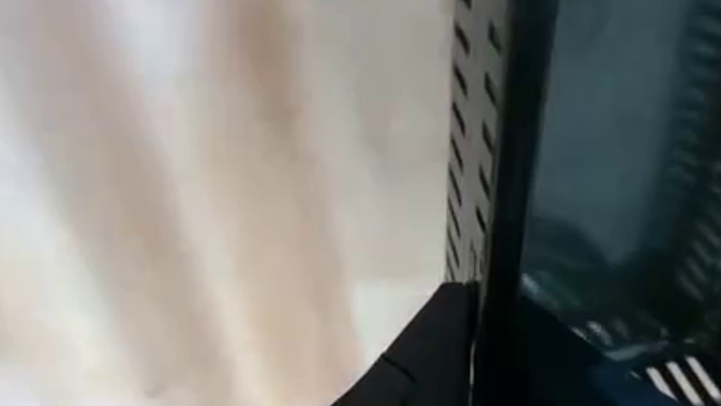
How far away does the surface at (327, 11) sit from the point where this was shot? Roughly is fine.
Answer: 17cm
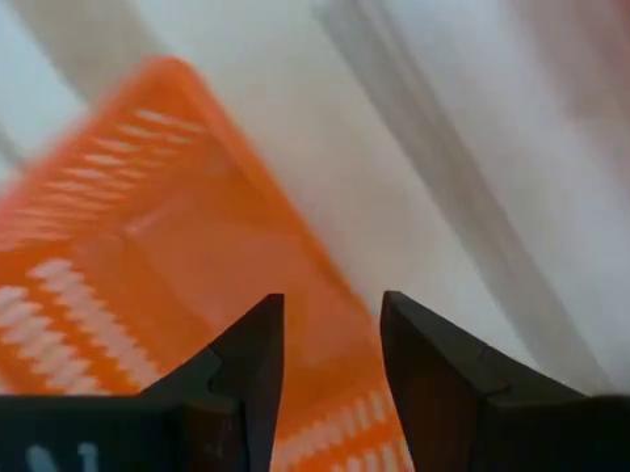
How far away does the surface at (327, 396) sit from the point where this was shot? Roughly is fine.
Answer: 19cm
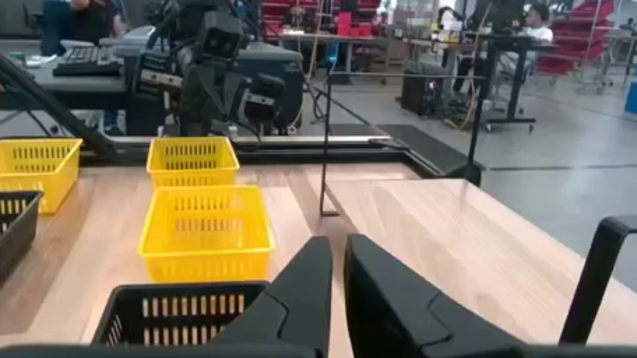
How far away does the surface at (567, 220) sit from the point where this was shot? Roughly is fine.
Answer: 242cm
